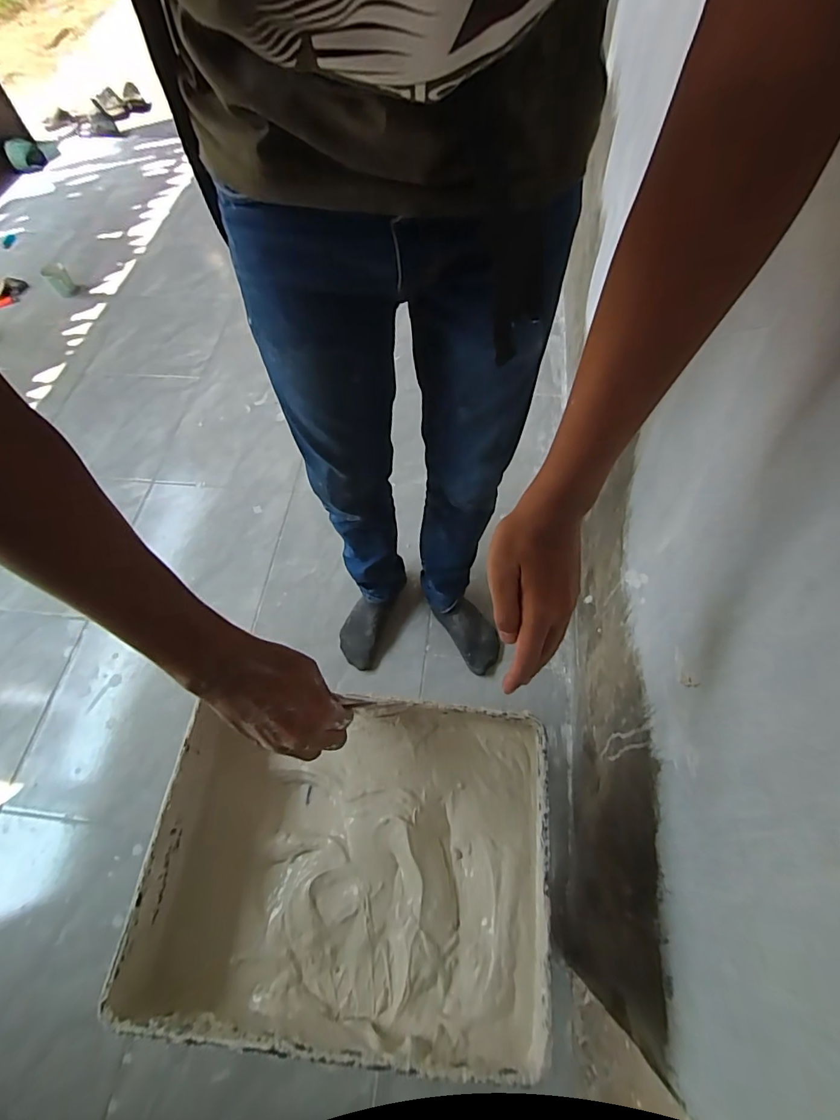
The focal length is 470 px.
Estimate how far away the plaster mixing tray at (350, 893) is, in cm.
44.2
